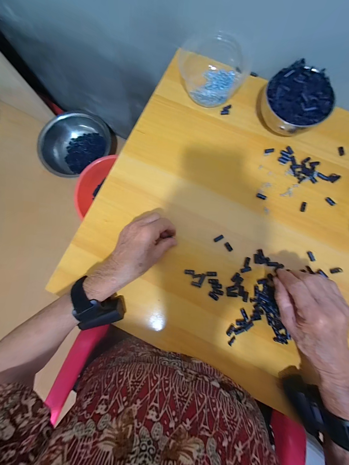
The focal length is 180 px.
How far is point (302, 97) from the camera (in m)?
0.312
